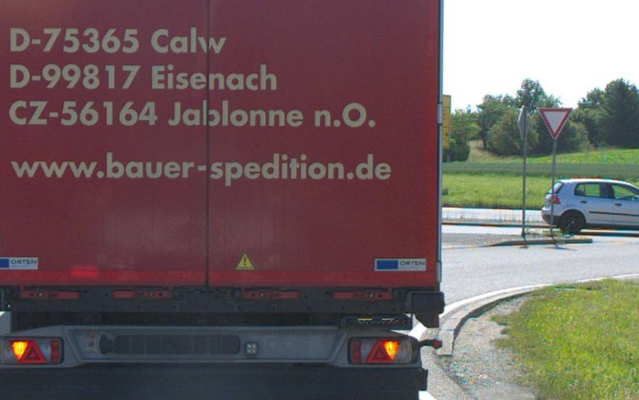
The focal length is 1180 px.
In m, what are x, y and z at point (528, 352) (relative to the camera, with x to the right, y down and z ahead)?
(1.91, 1.34, 11.11)

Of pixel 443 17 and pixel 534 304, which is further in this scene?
pixel 534 304

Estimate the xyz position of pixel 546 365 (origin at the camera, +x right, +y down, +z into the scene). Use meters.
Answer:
(1.90, 1.33, 10.17)

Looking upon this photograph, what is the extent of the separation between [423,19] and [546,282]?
525 inches

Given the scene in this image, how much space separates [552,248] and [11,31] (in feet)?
73.1

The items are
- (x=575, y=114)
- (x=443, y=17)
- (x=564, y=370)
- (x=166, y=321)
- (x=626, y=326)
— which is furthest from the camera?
(x=575, y=114)

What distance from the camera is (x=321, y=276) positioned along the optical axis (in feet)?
20.8

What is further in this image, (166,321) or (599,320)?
(599,320)

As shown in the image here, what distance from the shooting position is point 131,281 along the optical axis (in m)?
6.26

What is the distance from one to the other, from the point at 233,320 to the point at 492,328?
16.0ft

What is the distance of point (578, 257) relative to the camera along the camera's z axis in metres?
25.3

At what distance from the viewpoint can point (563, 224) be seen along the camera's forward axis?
3383 cm

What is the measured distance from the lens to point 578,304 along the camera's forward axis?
1539 cm

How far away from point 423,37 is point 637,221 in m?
28.5

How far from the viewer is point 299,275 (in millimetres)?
6351

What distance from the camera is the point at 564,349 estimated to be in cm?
1100

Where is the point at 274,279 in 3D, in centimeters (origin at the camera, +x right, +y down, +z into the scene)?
(-24, 41, 633)

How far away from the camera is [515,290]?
1678cm

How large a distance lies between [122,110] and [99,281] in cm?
89

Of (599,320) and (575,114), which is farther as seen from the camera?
(575,114)

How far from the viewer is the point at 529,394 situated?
921cm

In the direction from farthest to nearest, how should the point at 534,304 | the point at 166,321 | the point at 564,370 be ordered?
the point at 534,304 → the point at 564,370 → the point at 166,321

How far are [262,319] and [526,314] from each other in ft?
20.9
